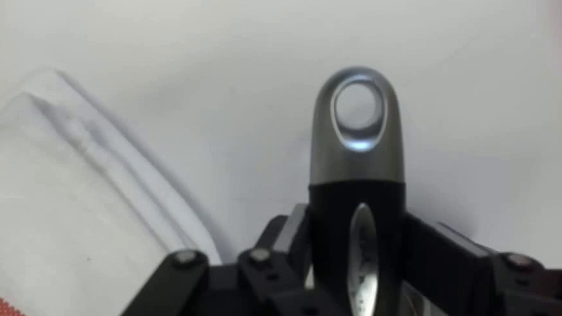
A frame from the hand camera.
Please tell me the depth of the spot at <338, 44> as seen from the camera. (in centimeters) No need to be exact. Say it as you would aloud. Twenty-one centimetres.
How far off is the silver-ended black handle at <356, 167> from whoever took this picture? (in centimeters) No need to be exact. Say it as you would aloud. Fifteen centimetres.
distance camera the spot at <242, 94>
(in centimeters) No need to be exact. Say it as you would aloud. Twenty-one centimetres.
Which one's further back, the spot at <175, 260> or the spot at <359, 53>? The spot at <359, 53>.
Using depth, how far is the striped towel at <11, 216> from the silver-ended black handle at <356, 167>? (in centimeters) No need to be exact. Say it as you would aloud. Fourteen centimetres.
